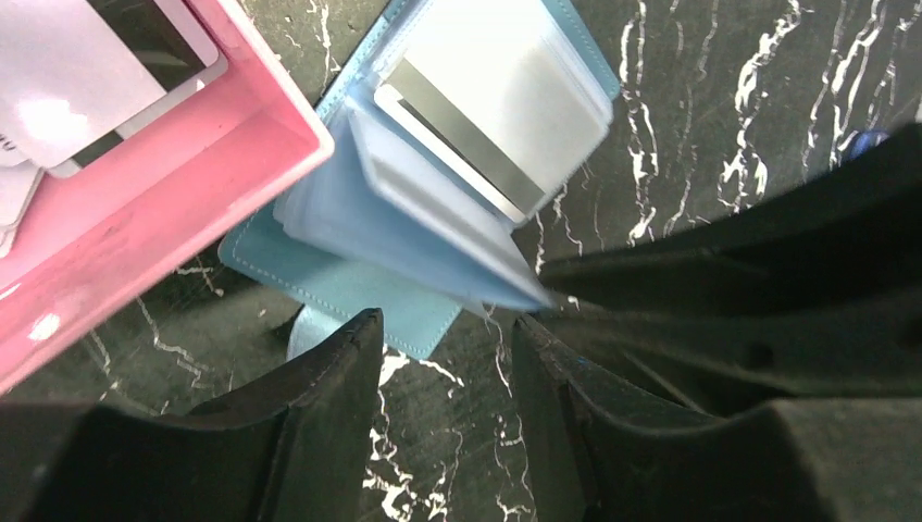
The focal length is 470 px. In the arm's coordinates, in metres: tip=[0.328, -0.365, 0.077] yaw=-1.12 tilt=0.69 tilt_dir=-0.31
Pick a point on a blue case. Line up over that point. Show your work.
Blue case: at (340, 285)
Going straight down, the gripper lands at: (380, 263)
Gap right in the image ≈ -0.017 m
Gap up in the image ≈ -0.006 m
Image right, in the arm's axes = (cos(yaw), sin(yaw)) = (cos(-1.12), sin(-1.12)) = (0.436, -0.900)
Image up, in the arm's axes = (-sin(yaw), cos(yaw)) = (0.900, 0.436)
Move = gap right · image right + gap up · image up = -0.017 · (0.436, -0.900) + (-0.006) · (0.900, 0.436) = (-0.013, 0.013) m
New position = tip + move = (0.328, -0.365) + (-0.013, 0.013) = (0.315, -0.352) m
Length of the move = √((-0.013)² + 0.013²) = 0.018 m
Lined up already (within 0.02 m)? 0.018 < 0.02, so yes
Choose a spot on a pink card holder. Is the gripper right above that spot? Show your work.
Pink card holder: at (123, 220)
Going straight down, the gripper lands at: (380, 263)
Gap right in the image ≈ -0.082 m
Gap up in the image ≈ 0.035 m
Image right, in the arm's axes = (cos(yaw), sin(yaw)) = (cos(-1.12), sin(-1.12)) = (0.436, -0.900)
Image up, in the arm's axes = (-sin(yaw), cos(yaw)) = (0.900, 0.436)
Move = gap right · image right + gap up · image up = -0.082 · (0.436, -0.900) + 0.035 · (0.900, 0.436) = (-0.004, 0.089) m
New position = tip + move = (0.328, -0.365) + (-0.004, 0.089) = (0.324, -0.276) m
Length of the move = √((-0.004)² + 0.089²) = 0.089 m
Lined up (within 0.02 m)? 0.089 ≥ 0.02, so no
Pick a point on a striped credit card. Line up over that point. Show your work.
Striped credit card: at (97, 54)
Going straight down, the gripper lands at: (380, 263)
Gap right in the image ≈ -0.077 m
Gap up in the image ≈ 0.077 m
Image right, in the arm's axes = (cos(yaw), sin(yaw)) = (cos(-1.12), sin(-1.12)) = (0.436, -0.900)
Image up, in the arm's axes = (-sin(yaw), cos(yaw)) = (0.900, 0.436)
Move = gap right · image right + gap up · image up = -0.077 · (0.436, -0.900) + 0.077 · (0.900, 0.436) = (0.036, 0.103) m
New position = tip + move = (0.328, -0.365) + (0.036, 0.103) = (0.364, -0.262) m
Length of the move = √(0.036² + 0.103²) = 0.109 m
Lined up already (within 0.02 m)? 0.109 ≥ 0.02, so no
